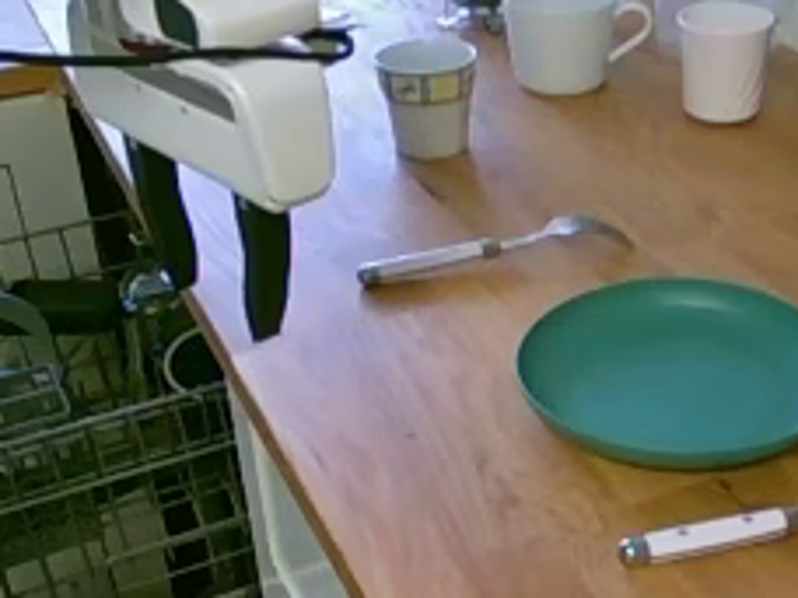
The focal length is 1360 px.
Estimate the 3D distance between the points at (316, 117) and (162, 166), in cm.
15.2
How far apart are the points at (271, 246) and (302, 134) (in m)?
0.084
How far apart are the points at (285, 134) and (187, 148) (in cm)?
8.3
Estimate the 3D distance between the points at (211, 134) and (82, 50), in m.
0.128
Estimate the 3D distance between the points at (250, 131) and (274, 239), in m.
0.088
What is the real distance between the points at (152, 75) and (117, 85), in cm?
4.0
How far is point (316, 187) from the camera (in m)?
0.671
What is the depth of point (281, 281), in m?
0.737
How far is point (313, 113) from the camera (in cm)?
65.7
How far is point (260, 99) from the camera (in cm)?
63.6
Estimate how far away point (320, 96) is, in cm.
65.7
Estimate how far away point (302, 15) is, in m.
0.645
